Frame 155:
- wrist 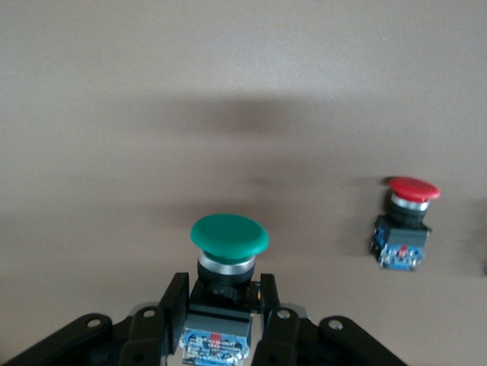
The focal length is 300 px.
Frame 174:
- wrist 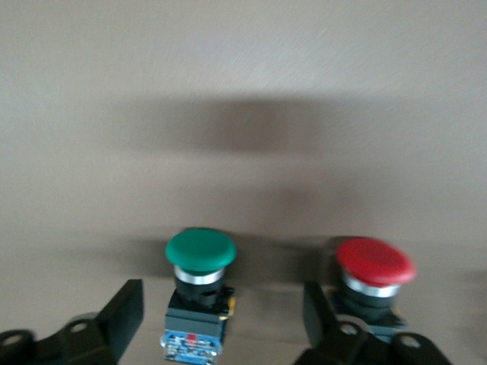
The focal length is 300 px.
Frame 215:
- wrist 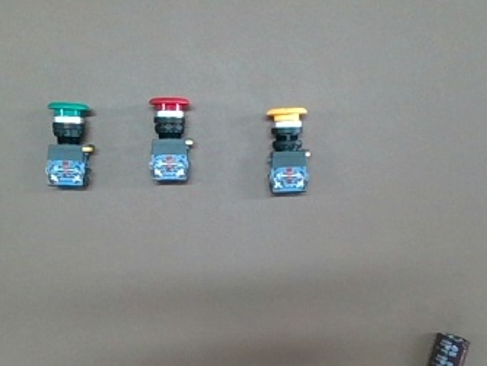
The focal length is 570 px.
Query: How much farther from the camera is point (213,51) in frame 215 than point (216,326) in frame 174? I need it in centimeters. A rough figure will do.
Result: 39
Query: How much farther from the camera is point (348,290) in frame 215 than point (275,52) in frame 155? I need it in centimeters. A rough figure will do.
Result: 33
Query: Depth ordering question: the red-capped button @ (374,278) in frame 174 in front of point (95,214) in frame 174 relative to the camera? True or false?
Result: true
